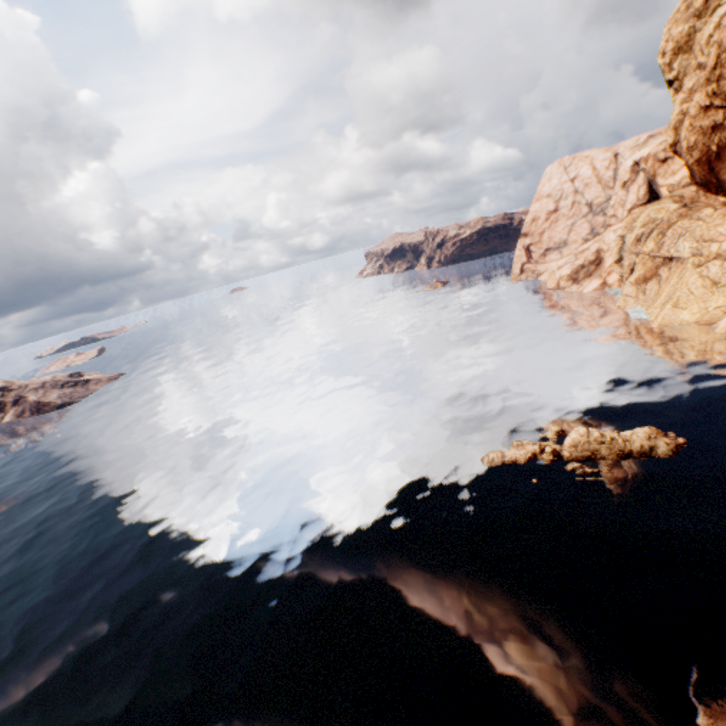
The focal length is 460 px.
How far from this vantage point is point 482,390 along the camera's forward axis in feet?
202

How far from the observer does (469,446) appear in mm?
48861

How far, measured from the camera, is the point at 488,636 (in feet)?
90.3

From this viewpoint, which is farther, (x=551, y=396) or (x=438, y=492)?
(x=551, y=396)

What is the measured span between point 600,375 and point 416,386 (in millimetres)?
25784

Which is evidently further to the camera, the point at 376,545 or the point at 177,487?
the point at 177,487

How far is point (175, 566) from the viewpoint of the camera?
44180mm

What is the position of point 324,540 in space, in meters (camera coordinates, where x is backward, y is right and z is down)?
(-41.14, -3.25, 15.85)

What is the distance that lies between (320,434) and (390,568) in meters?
29.7

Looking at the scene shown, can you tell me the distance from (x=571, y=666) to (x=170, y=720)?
24.3 metres

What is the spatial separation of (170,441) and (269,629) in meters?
51.4

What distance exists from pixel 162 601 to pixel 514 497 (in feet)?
102

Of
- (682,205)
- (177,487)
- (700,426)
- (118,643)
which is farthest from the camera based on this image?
(682,205)

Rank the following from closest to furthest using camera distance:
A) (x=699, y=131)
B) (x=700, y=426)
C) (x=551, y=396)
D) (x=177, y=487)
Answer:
1. (x=699, y=131)
2. (x=700, y=426)
3. (x=551, y=396)
4. (x=177, y=487)

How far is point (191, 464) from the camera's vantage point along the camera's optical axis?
66205mm

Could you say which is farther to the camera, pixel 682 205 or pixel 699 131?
pixel 682 205

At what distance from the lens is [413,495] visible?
4349 centimetres

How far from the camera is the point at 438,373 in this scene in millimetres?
72535

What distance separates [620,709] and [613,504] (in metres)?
15.8

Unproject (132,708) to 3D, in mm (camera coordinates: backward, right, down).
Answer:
(-30669, -14788, 22392)

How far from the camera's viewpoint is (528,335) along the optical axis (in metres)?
77.9

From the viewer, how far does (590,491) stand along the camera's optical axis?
36.7 meters

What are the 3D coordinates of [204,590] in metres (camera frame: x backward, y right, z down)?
(-39.62, -13.23, 19.25)
